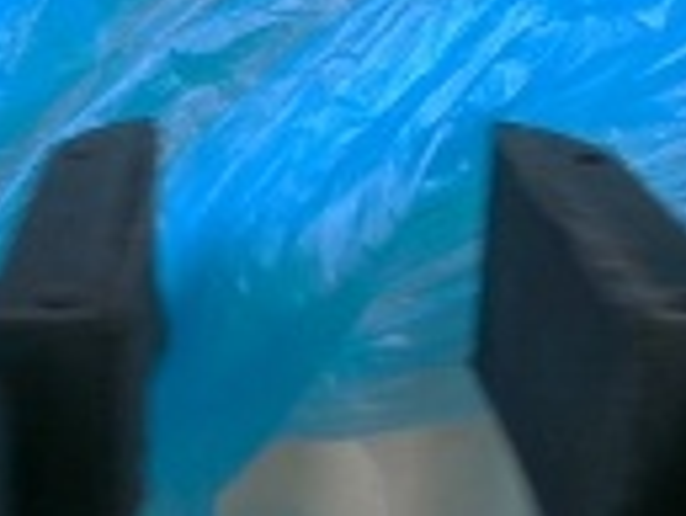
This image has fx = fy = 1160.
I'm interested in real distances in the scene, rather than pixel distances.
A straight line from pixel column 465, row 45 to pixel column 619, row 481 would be 78 mm long.
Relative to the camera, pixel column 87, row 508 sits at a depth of 80 mm.
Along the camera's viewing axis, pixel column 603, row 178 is 95 mm out.
